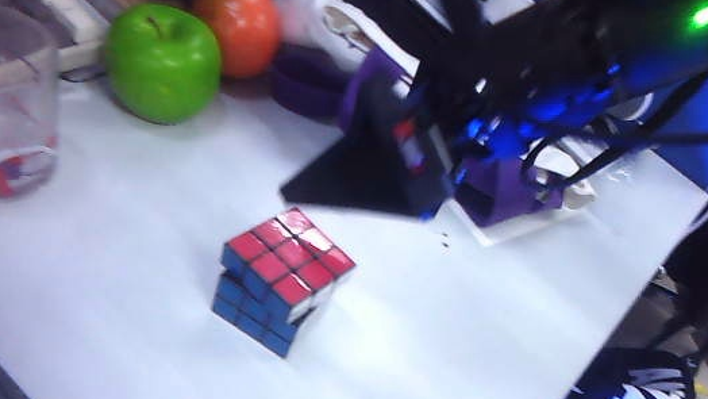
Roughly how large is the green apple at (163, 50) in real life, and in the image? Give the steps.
Physical size ≈ 8.1 cm
Opposite edges: (163, 6), (163, 122)
Size in the image = 122 - 6 = 116 px
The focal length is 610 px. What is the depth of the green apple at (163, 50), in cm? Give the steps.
Distance from the camera = focal length * physical size / size in the image = 610 * 8.1 / 116 = 42.6 cm
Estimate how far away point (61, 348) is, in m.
0.34
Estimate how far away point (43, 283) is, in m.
0.36
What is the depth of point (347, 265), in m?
0.37
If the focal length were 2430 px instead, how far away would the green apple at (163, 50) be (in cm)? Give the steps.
Distance from the camera = focal length * physical size / size in the image = 2430 * 8.1 / 116 = 169.7 cm
